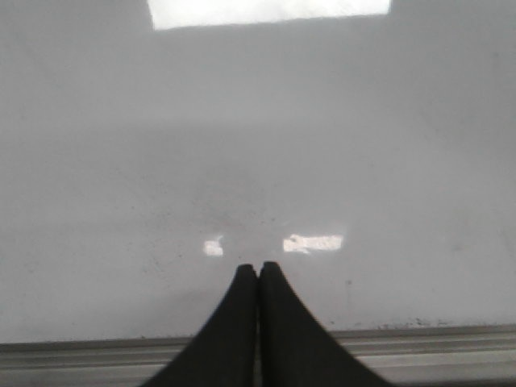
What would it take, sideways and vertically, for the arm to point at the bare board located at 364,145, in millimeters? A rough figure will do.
Needs 38 mm right and 33 mm up to point at the bare board located at 364,145.

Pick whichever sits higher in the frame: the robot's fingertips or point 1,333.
The robot's fingertips are higher in the frame.

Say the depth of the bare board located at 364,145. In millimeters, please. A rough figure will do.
I'd estimate 148 mm.

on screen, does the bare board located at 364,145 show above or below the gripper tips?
In the frame, the bare board located at 364,145 is above the gripper tips.

